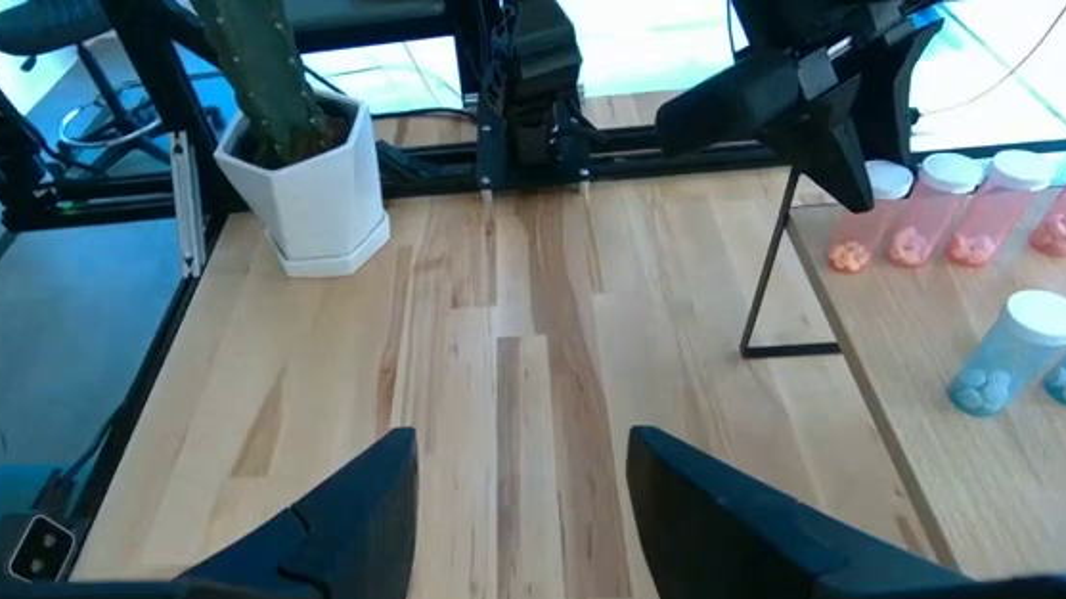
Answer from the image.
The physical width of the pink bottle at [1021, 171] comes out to 1.0 inches.
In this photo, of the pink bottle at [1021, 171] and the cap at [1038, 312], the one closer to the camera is the cap.
